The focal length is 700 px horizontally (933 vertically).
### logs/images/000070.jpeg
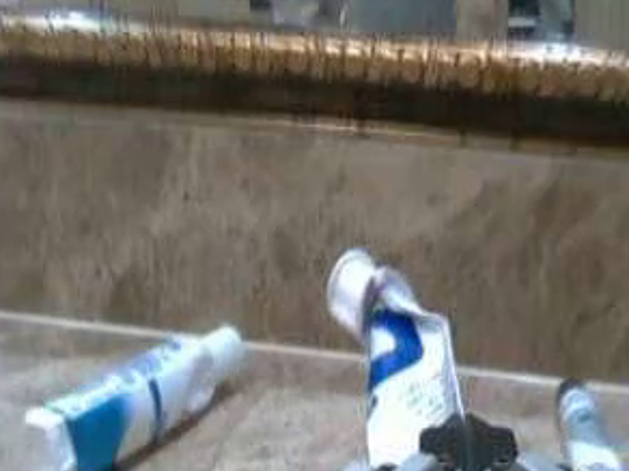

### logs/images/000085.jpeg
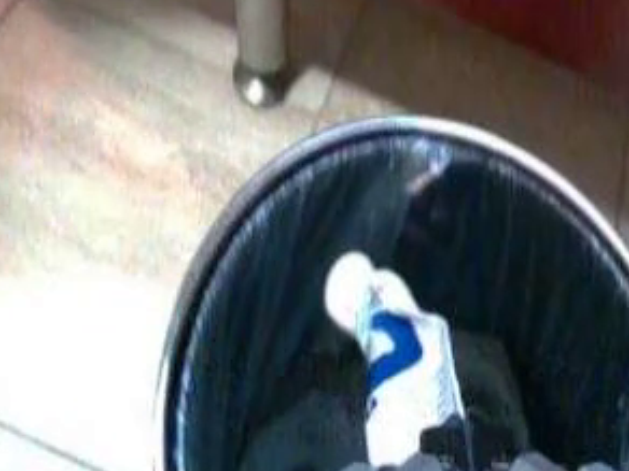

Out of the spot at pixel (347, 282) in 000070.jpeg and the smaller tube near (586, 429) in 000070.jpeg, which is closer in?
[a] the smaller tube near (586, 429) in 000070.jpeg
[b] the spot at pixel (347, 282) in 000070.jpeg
b
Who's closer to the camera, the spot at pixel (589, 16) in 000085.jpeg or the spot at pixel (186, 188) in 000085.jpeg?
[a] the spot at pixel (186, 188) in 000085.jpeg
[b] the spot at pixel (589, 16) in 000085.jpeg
b
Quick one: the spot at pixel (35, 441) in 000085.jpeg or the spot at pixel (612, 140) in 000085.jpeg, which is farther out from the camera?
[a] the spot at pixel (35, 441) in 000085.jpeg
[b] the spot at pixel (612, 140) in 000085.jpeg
b
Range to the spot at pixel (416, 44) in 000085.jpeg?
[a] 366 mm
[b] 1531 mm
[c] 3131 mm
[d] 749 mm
d
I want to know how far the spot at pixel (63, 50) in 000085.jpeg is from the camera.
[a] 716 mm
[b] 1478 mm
a
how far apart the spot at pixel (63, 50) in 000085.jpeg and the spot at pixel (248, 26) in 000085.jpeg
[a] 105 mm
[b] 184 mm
b
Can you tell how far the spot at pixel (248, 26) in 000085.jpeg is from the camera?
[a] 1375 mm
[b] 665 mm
b
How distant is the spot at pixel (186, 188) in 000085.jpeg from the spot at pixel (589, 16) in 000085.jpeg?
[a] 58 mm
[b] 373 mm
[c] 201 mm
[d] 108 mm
b
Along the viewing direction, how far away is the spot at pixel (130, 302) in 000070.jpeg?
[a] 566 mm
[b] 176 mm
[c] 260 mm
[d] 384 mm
a
